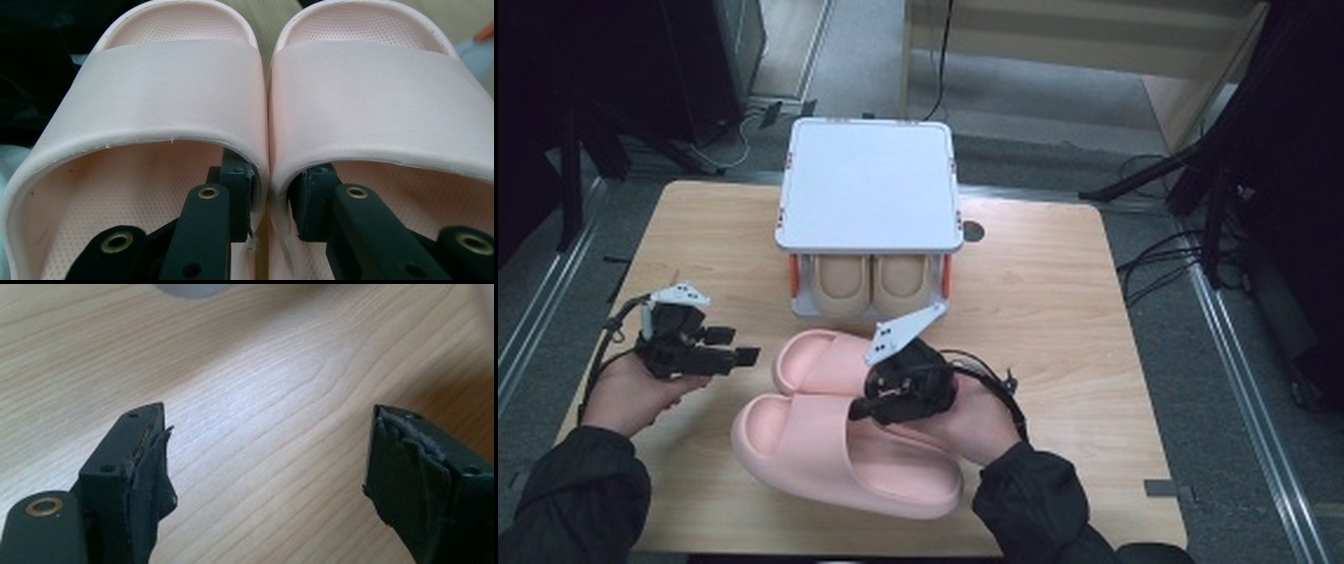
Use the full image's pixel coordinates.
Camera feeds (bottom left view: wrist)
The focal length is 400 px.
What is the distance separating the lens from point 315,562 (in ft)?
0.524

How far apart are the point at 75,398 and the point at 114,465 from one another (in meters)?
0.099

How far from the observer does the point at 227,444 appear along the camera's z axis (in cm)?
17.0

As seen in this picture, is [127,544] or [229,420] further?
[229,420]

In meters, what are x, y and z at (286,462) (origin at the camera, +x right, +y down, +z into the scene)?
(0.017, 0.017, 0.174)

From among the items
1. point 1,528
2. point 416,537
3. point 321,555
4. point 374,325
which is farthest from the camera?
point 374,325

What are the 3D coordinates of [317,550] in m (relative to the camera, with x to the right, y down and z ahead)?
(0.028, 0.051, 0.162)

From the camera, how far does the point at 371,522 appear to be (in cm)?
17.4

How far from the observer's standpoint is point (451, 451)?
0.262 ft

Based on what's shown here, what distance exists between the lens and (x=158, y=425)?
95 mm

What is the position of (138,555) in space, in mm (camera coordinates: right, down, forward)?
(-22, 26, 78)

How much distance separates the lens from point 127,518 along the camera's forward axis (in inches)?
2.85

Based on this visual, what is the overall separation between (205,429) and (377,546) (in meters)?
0.088

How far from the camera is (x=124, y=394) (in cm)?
16.6

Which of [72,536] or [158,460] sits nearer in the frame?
[72,536]

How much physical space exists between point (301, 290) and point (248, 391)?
72mm

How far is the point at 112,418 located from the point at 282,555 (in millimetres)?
88

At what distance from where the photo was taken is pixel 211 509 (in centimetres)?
15.7

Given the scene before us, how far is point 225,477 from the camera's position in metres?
0.164

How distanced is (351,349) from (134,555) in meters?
0.166

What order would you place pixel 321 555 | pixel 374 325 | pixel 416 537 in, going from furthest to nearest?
pixel 374 325 → pixel 321 555 → pixel 416 537

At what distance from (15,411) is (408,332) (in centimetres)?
20.0

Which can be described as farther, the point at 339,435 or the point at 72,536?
the point at 339,435
